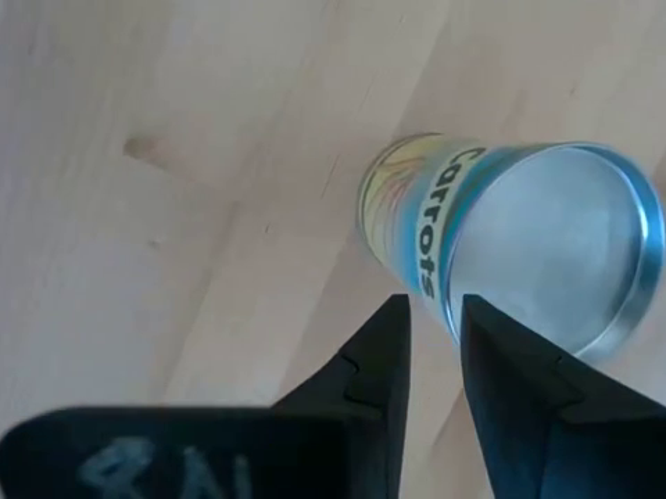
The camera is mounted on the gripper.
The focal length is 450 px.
How far away does the can at [516, 223] sit from the point where this was shot?
A) 121 mm B) 61 mm C) 475 mm D) 240 mm
A
How big is the sideways gap from the hand to the can at [516, 223], and which way?
A) right 25 mm B) left 25 mm
A
Point the gripper at the can at [516, 223]: going by the camera picture, up or down?
A) down B) up
B
